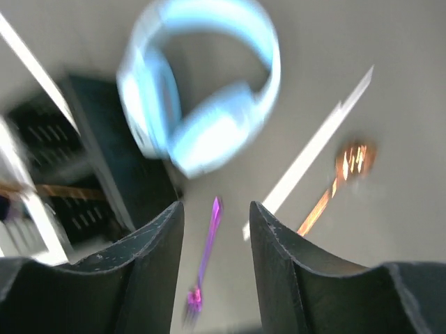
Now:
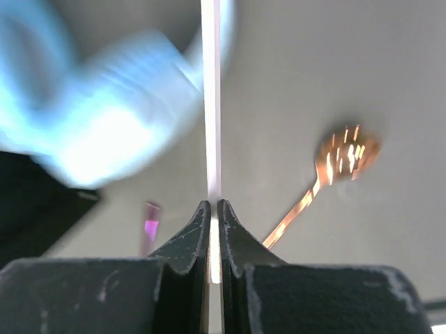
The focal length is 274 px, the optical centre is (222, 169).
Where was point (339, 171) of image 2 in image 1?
[351, 171]
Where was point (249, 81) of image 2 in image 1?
[289, 112]
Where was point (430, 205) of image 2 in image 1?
[421, 197]
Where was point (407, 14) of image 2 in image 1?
[385, 72]
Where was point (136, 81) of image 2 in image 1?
[232, 103]
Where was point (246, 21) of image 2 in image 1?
[287, 76]
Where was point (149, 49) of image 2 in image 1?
[237, 88]
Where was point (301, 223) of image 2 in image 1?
[326, 213]
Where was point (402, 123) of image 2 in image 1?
[392, 138]
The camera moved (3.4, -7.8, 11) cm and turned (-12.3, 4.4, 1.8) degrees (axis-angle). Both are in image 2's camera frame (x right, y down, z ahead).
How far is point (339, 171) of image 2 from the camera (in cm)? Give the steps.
Same point in image 1: (351, 171)
Lens distortion: small
Without the rotation = (351, 171) rotated by (12.3, -4.4, -1.8) degrees = (328, 109)
Parallax in y = 109 - 171 = -62 px
Pixels from centre = 109 - 169 = -60 px
Depth = (focal length · move down - pixels from centre · move ahead) / parallax = (274 · (-7.8) - (-60) · 11) / (-62) = (-2137.2 - (-660)) / (-62) = -1477.2 / (-62) = 23.8 cm
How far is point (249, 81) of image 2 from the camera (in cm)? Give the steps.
Same point in image 1: (289, 112)
Lens distortion: small
Without the rotation = (289, 112) rotated by (12.3, -4.4, -1.8) degrees = (268, 46)
Parallax in y = 46 - 81 = -35 px
Pixels from centre = 46 - 169 = -123 px
Depth = (focal length · move down - pixels from centre · move ahead) / parallax = (274 · (-7.8) - (-123) · 11) / (-35) = (-2137.2 - (-1353)) / (-35) = -784.2 / (-35) = 22.4 cm
